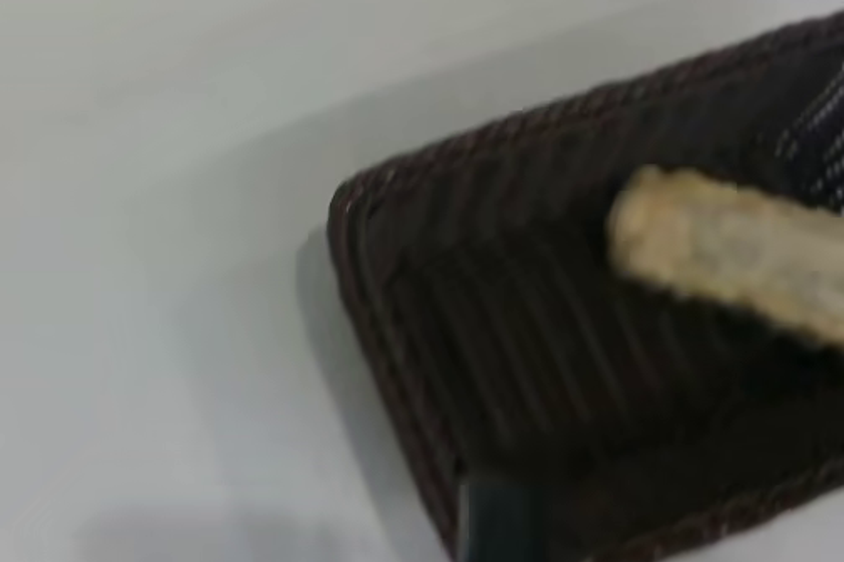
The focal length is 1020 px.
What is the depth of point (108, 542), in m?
0.501
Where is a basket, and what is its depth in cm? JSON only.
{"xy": [442, 315], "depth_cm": 52.6}
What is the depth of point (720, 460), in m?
0.480
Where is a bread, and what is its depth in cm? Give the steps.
Position in the image: (735, 248)
Endpoints: (719, 303), (758, 191)
Apparent size = √((758 − 719)² + (303 − 191)²) = 119 px
True size ≈ 5.8 cm
Depth = focal length × true size / apparent size = 1020 × 5.8 / 119 = 49.7 cm
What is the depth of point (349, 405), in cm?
52.5
